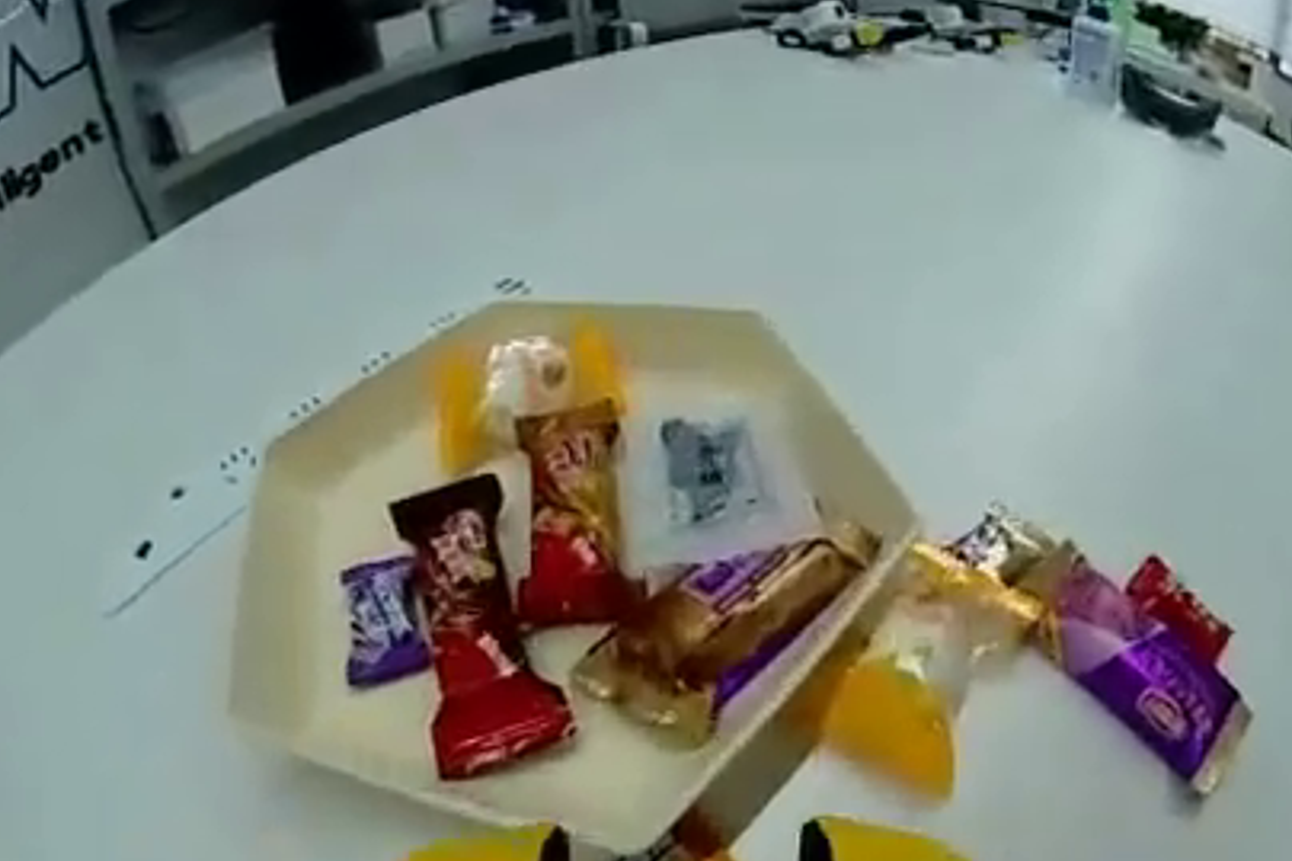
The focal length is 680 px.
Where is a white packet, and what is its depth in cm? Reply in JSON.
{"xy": [711, 465], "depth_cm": 21.7}
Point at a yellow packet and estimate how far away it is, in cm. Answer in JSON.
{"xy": [532, 372], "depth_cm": 23.8}
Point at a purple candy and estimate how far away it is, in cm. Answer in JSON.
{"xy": [1117, 651], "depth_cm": 16.4}
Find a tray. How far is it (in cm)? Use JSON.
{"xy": [362, 452], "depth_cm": 24.0}
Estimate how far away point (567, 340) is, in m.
0.263
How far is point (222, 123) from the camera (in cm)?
123.2
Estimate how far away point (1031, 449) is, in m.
0.237
